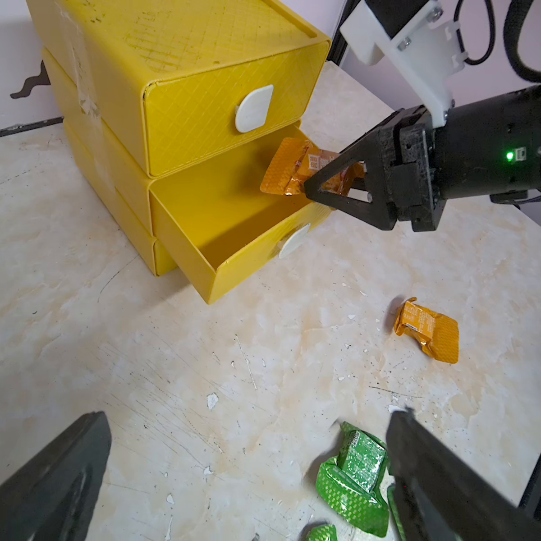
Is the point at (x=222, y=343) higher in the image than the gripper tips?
Yes.
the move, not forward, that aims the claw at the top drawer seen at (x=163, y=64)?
5.0cm left / 10.4cm up.
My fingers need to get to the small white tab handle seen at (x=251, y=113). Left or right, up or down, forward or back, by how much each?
0.8cm right / 7.5cm up / 21.3cm forward.
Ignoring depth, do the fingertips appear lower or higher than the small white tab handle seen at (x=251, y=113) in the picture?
Lower.
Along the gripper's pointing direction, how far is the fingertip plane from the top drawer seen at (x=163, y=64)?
16.3cm.
